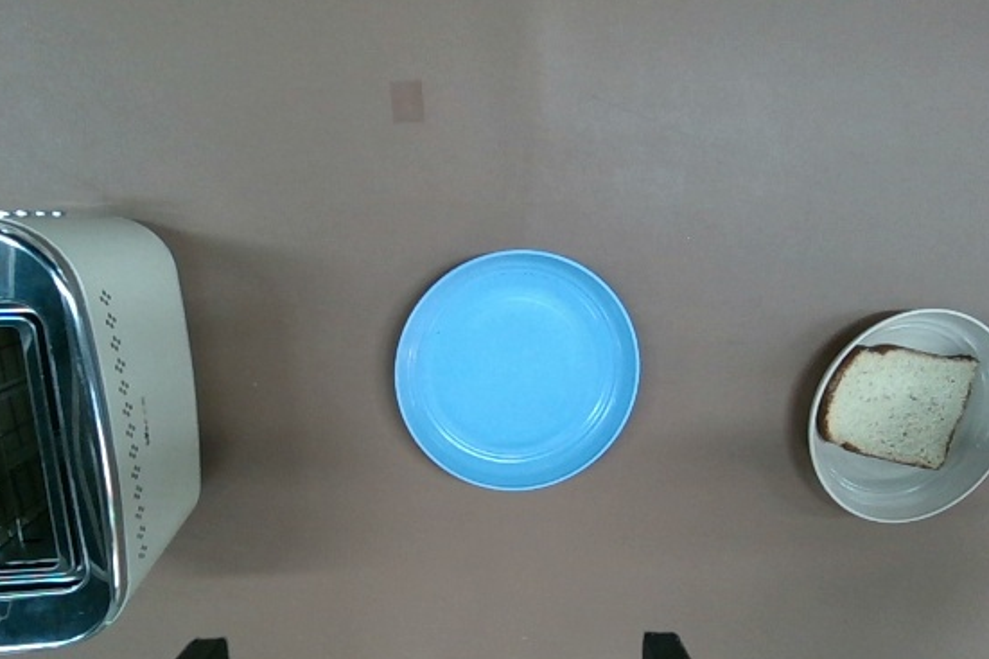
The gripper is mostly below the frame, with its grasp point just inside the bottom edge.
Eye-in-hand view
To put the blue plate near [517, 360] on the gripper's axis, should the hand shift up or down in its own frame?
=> Go up.
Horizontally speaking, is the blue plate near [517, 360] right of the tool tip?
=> Yes
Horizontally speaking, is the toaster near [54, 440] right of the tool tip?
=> No
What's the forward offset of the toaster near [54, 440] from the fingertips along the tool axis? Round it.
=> I'd say 21 cm.
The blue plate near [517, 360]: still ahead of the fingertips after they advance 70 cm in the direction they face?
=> No
